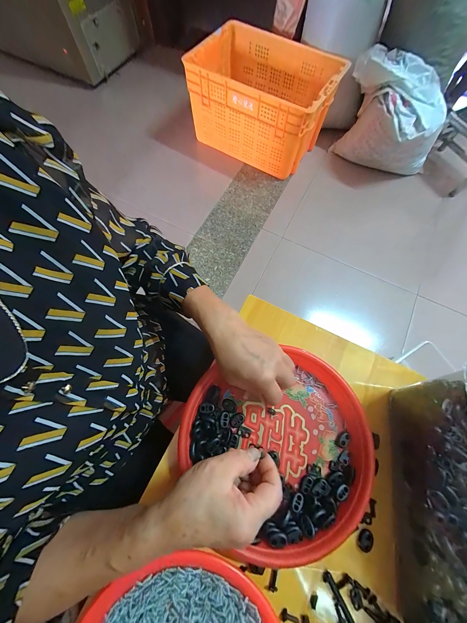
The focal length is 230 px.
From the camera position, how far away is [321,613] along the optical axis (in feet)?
0.832

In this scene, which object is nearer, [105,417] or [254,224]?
[105,417]

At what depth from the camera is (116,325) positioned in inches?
8.81

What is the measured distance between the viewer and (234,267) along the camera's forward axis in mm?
983

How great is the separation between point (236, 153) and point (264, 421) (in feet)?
4.243

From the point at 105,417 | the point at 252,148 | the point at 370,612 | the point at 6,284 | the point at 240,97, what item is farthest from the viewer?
the point at 252,148

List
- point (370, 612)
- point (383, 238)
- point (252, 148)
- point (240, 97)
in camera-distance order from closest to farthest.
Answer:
point (370, 612) → point (240, 97) → point (252, 148) → point (383, 238)

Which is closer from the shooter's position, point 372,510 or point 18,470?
point 18,470

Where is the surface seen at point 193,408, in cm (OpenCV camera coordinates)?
(-5.3, 13.0, 30.6)

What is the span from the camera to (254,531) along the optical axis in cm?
18.1

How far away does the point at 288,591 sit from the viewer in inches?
10.24

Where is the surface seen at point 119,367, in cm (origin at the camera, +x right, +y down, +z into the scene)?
(-11.5, 5.6, 23.0)

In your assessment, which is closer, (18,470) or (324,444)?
(18,470)

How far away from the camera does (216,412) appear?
0.314 metres

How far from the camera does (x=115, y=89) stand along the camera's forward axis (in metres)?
1.427

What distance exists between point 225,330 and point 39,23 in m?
1.873

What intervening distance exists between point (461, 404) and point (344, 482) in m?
0.161

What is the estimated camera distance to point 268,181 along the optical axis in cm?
118.7

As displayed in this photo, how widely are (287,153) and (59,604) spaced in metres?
1.355

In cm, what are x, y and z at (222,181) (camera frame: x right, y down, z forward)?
(-5.7, -67.8, 119.4)

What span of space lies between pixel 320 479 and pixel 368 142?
4.337 ft

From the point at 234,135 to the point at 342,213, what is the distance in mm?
748

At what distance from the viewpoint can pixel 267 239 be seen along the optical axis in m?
1.080
